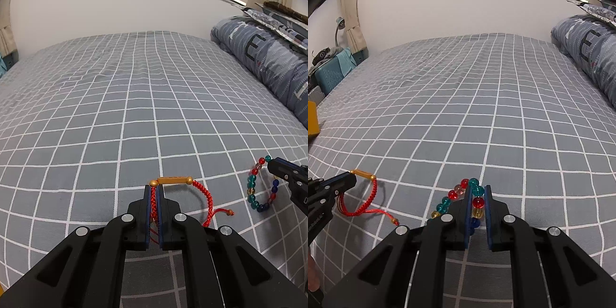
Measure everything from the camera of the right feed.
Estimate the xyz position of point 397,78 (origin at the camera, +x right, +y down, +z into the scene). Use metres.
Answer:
(-0.248, -0.277, 0.454)

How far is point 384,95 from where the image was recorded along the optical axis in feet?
1.211

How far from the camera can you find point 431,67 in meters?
0.471

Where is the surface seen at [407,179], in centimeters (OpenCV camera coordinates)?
(-6.8, 3.2, 17.1)

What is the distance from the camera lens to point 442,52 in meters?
0.591

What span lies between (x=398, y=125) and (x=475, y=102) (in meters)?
0.157

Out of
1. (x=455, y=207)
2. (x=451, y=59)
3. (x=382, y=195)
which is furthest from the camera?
(x=451, y=59)

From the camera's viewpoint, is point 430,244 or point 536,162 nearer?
point 430,244

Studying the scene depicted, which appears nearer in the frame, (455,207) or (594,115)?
(455,207)

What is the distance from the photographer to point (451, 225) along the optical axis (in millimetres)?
68

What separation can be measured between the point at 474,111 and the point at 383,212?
215 millimetres

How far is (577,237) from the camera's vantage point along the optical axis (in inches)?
3.77

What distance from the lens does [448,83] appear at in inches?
14.20

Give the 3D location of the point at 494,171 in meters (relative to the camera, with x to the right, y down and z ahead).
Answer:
(0.037, 0.021, 0.166)

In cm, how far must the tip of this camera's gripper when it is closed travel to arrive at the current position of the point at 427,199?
6.2

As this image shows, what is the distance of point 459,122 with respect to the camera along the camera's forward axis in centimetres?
23.8

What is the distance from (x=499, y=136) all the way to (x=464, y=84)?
0.221 m

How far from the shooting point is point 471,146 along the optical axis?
7.77 inches

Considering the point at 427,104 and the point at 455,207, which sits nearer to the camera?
the point at 455,207

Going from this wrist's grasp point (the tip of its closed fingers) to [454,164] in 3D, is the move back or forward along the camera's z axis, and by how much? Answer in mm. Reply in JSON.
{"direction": "forward", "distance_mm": 53}

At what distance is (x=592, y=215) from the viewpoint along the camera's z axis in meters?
0.104

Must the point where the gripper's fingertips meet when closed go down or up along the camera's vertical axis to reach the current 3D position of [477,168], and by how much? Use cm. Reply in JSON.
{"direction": "up", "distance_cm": 1.9}

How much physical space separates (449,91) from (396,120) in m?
0.142

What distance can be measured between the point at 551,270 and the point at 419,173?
0.546ft

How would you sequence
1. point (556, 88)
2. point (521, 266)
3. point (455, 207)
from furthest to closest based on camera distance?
1. point (556, 88)
2. point (455, 207)
3. point (521, 266)

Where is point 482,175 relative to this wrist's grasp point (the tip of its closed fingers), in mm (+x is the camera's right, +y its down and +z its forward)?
(6, -12, 37)

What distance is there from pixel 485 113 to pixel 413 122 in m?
0.133
